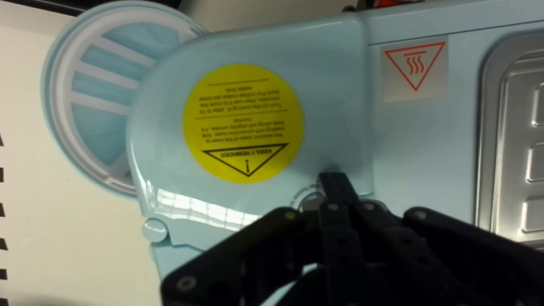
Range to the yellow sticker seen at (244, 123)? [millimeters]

~164 millimeters.

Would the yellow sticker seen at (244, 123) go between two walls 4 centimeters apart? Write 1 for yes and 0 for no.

0

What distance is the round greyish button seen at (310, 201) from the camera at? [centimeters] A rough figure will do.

~17 centimeters.

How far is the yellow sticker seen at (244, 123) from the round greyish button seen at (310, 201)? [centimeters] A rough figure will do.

~6 centimeters.

